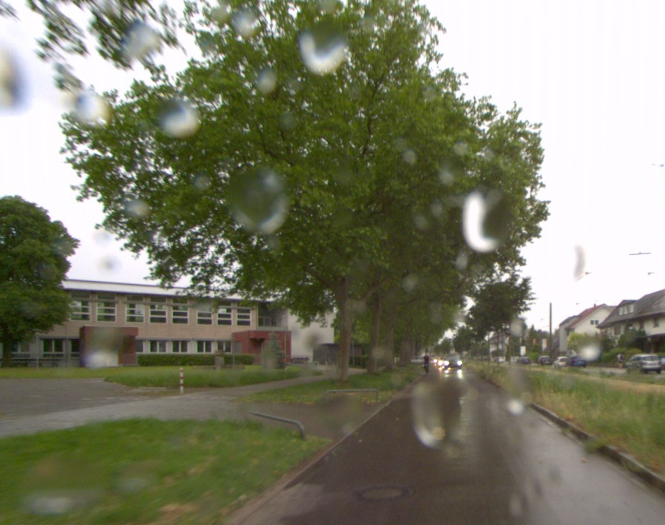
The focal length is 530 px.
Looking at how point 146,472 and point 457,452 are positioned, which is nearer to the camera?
point 146,472

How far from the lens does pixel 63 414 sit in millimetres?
14689

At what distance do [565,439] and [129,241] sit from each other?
2097 centimetres

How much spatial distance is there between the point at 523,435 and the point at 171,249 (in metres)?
20.9

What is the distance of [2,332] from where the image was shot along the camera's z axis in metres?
56.4

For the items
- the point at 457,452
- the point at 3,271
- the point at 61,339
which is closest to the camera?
the point at 457,452

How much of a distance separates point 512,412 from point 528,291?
13.8m

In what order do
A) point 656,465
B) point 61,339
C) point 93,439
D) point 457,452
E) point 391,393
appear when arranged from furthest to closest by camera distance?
point 61,339 > point 391,393 > point 93,439 > point 457,452 > point 656,465

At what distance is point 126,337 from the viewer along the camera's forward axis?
57570 mm

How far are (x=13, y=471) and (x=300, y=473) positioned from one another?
11.2ft

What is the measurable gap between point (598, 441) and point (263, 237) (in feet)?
44.6

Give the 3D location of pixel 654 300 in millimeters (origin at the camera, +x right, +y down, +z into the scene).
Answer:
(41991, 4255, 61674)

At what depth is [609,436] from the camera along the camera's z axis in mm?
7270

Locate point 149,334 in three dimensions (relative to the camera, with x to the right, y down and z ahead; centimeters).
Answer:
(-1941, 856, 6442)

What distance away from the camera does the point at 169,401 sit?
1789 centimetres

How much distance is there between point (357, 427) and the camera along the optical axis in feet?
39.3

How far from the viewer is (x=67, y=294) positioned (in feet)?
167

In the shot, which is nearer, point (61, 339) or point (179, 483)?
point (179, 483)

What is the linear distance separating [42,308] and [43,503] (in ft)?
156

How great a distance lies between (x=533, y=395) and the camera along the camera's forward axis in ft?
49.9

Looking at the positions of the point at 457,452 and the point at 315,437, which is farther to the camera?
the point at 315,437

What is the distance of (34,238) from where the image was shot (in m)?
51.6

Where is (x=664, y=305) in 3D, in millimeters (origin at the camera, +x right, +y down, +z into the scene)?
(38777, 4421, 54792)
